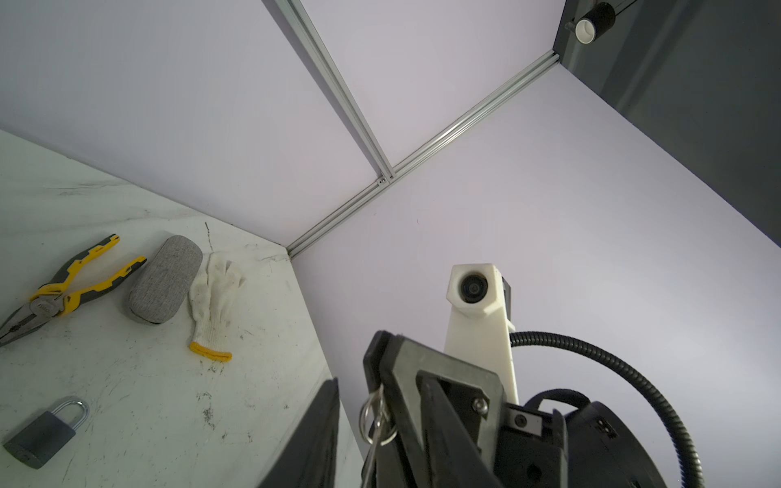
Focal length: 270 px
> If you stood opposite the camera facing the lens, which side is the grey fabric case at (x=162, y=278) on, left or right?
(1) right
(2) left
1
> To centre the grey fabric case at (x=162, y=278) by extending the frame, which side should I extend, right or left?
(1) right
(2) left
2
